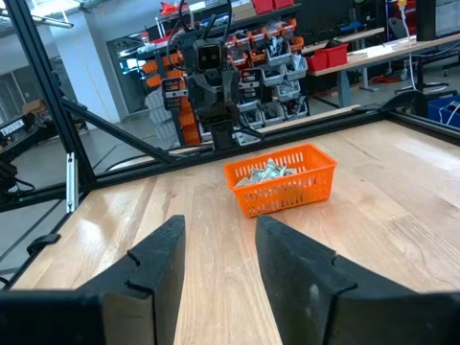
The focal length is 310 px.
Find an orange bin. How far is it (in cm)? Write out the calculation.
Pixel: (297, 190)
Edges: (234, 191), (335, 167)
Apparent size = sqrt((335 - 234)^2 + (191 - 167)^2) = 104 px
Actual size: about 14.0 cm
Distance from the camera = focal length * actual size / apparent size = 310 * 14.0 / 104 = 41.7 cm
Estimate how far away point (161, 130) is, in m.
2.844
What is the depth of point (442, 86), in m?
3.043
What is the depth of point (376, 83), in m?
3.945
